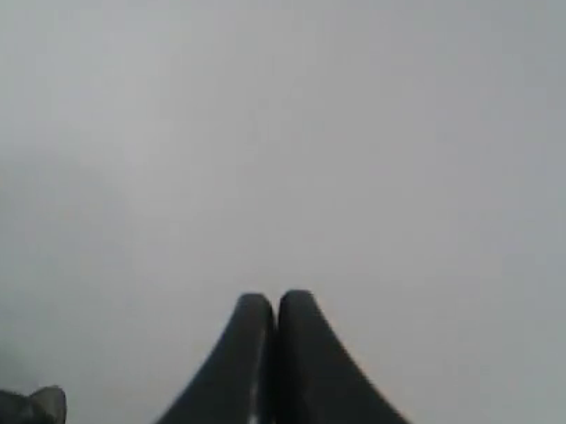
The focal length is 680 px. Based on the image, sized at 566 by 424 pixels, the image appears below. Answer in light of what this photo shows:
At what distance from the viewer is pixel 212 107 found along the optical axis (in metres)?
0.629

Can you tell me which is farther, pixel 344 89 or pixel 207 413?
pixel 344 89

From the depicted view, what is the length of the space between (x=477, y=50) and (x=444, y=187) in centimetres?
13.3

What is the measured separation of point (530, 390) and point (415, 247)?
203 mm

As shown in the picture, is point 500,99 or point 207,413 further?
point 500,99

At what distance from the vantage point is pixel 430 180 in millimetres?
658

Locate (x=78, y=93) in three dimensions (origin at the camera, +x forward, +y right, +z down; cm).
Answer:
(62.0, -18.7, -10.9)

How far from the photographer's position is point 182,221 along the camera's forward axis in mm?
663

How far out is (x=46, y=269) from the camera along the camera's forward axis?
0.672 meters

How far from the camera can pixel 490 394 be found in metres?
0.735

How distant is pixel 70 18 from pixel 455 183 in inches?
15.31

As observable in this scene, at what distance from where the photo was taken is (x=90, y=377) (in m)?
0.707

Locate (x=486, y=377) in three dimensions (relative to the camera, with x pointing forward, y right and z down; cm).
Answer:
(73.0, 21.0, 17.0)

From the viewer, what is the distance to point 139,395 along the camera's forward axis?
714 millimetres

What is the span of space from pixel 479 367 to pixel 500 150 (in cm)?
23.2

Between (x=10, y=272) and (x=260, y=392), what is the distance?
2.100 feet

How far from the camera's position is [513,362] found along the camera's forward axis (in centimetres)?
72.5

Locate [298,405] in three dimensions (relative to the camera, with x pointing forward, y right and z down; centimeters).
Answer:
(8.5, 0.2, 2.3)

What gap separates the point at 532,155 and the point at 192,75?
32.9 cm

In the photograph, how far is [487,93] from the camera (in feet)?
2.063
